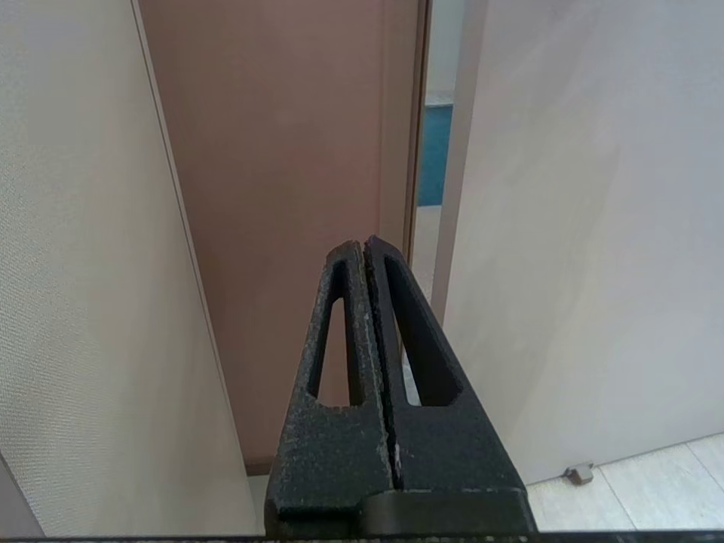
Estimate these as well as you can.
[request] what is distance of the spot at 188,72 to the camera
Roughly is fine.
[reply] That's 57 cm.
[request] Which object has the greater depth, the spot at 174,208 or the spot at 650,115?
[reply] I'd go with the spot at 650,115.
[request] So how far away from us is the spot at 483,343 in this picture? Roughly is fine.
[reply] That's 73 cm.
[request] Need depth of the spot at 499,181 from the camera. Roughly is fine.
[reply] About 60 cm.
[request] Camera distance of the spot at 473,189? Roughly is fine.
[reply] About 59 cm.
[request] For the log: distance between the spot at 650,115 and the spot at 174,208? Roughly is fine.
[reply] Somewhere around 55 cm.
